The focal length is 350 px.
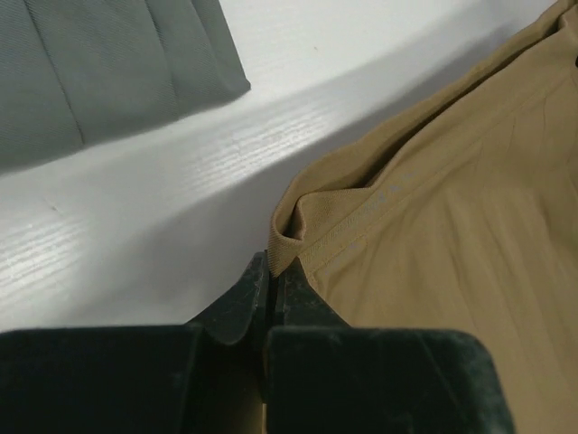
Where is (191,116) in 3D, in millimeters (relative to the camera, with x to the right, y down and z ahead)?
(-57, -58, 203)

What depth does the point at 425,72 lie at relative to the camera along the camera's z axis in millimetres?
285

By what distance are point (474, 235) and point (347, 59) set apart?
0.166 m

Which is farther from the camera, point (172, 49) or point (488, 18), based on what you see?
point (488, 18)

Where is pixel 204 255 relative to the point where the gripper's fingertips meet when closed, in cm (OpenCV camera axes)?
(-4.5, 0.5, 5.5)

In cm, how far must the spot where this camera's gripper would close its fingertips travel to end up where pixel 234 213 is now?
7.3

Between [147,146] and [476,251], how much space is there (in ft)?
0.812

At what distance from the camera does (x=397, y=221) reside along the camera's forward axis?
242 millimetres

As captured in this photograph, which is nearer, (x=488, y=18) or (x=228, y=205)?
(x=228, y=205)

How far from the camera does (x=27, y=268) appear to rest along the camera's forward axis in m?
0.168

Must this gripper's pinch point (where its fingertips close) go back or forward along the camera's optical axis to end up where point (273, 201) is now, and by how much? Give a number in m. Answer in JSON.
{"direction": "forward", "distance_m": 0.075}

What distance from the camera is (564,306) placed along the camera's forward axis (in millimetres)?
311

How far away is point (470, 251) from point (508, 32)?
0.712 feet

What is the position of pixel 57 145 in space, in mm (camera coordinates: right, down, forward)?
(-111, -34, 167)

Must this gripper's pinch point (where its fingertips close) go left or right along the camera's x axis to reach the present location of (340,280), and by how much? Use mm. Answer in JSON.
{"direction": "right", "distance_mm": 36}

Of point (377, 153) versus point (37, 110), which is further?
point (377, 153)

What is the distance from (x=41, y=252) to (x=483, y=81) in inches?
11.73

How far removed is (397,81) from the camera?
0.894 ft

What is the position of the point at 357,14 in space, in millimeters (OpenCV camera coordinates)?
(47, -147, 256)

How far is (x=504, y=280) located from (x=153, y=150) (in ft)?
0.914

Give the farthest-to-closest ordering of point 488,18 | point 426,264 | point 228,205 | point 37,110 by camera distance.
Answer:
point 488,18 → point 426,264 → point 228,205 → point 37,110

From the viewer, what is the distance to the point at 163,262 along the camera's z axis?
196 millimetres

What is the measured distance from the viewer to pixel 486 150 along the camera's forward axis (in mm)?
278

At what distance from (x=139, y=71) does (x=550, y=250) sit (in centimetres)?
34.9

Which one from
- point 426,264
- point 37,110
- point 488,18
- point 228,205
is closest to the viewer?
point 37,110

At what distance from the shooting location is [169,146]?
7.80 inches

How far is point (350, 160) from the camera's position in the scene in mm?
199
